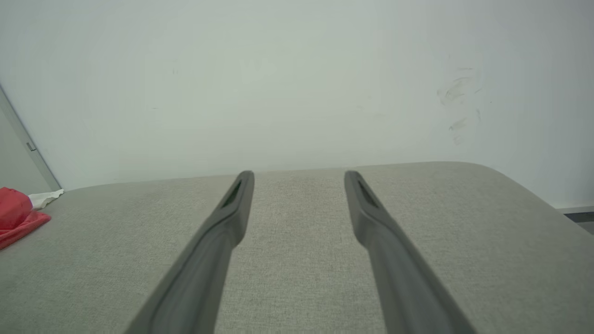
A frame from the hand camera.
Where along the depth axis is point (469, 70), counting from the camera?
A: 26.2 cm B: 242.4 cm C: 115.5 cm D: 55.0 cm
D
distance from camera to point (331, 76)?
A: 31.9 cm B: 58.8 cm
B
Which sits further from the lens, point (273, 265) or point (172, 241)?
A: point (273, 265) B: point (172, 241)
B
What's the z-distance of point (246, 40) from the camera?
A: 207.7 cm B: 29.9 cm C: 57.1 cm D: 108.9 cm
C
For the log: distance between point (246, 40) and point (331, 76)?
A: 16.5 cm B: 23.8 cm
B
